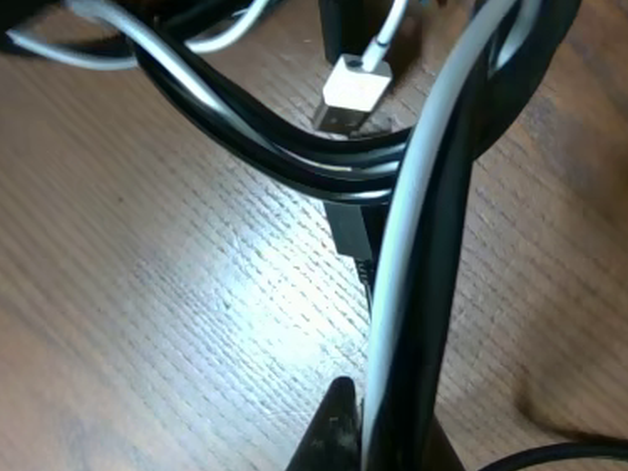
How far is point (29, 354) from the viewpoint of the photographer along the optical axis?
246mm

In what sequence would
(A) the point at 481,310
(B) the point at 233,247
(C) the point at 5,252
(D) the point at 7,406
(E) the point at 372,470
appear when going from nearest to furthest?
(E) the point at 372,470 → (A) the point at 481,310 → (B) the point at 233,247 → (C) the point at 5,252 → (D) the point at 7,406

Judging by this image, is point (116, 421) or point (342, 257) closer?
point (342, 257)

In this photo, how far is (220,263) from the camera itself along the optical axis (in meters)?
0.191

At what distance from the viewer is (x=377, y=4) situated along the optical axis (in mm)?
143

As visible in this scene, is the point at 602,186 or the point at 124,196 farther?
the point at 124,196

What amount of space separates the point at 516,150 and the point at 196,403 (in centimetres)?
15.1

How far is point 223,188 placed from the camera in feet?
0.594

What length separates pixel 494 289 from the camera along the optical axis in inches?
6.02

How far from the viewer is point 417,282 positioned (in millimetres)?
67

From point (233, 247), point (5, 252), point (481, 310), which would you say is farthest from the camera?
point (5, 252)

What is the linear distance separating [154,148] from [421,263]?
0.466 ft

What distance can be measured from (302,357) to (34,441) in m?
0.155

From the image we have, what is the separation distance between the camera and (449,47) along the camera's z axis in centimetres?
14.0

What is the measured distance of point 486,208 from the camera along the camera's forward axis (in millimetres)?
147

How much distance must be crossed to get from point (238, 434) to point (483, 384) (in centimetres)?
9.8

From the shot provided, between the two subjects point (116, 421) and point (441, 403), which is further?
point (116, 421)

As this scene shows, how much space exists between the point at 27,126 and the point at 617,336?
0.211m

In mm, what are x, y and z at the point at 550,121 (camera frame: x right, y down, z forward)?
(61, -29, 135)

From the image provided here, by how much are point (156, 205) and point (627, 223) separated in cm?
14.9

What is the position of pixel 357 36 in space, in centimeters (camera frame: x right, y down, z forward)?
(1.1, -5.0, 13.7)

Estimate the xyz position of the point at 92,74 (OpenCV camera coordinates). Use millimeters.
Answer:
(-74, -54, 190)

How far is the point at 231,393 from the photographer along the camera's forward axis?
0.674ft
